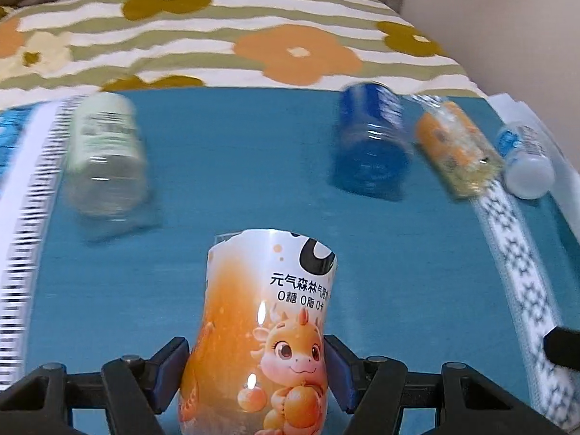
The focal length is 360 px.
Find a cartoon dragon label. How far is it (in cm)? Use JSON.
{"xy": [255, 383], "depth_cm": 11.2}
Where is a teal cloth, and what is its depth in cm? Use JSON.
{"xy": [239, 158], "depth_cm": 30.1}
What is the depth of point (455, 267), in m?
0.267
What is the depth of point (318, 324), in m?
0.129
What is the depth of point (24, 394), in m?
0.077
